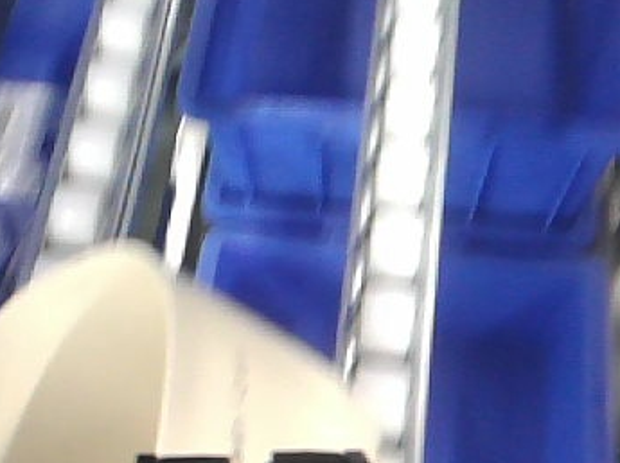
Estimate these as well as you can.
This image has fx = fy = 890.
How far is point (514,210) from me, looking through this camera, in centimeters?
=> Approximately 80.9 centimeters
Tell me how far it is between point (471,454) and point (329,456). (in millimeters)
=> Approximately 758 millimeters
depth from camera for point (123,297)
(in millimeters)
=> Approximately 311 millimeters
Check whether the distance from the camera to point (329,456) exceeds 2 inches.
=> Yes
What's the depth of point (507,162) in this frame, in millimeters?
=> Approximately 757 millimeters
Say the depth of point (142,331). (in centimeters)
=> Approximately 31.5 centimeters
